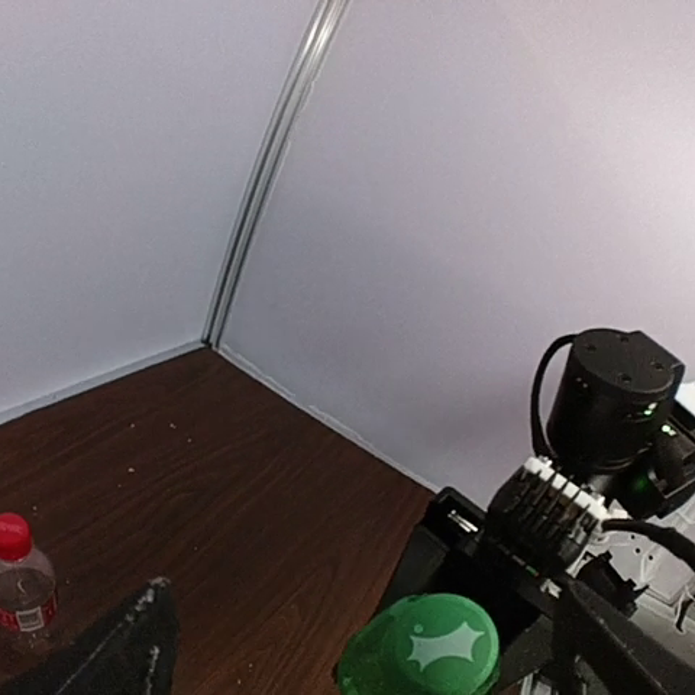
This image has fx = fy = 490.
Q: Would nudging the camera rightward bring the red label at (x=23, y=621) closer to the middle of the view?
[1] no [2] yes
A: 1
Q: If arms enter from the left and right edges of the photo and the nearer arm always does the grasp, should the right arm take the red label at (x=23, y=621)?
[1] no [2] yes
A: 1
